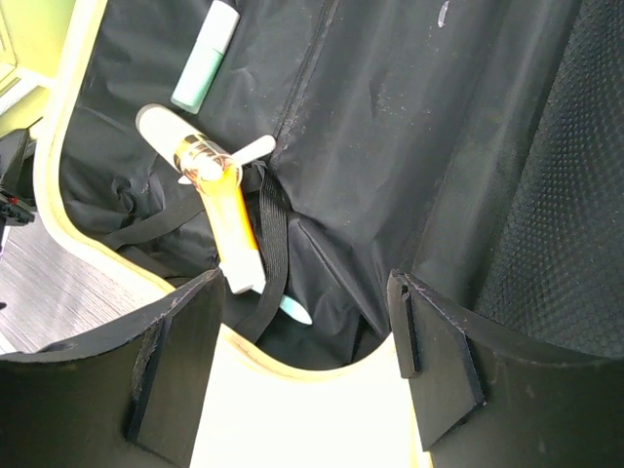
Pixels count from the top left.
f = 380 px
(1) Estimate the camera's range to the surface at (139, 301).
Solution: Close to 465 millimetres.
(2) What distance separates the surface at (366, 296) from the camera?
Solution: The camera is 307 millimetres from the surface at (366, 296).
(3) What distance separates the surface at (64, 160) from the camera?
Solution: Close to 389 millimetres.
(4) What's the camera's distance to the surface at (456, 54)?
Solution: 298 millimetres from the camera.
(5) Between the surface at (366, 296) and the surface at (456, 54), what's the distance?
Solution: Best guess: 205 millimetres.
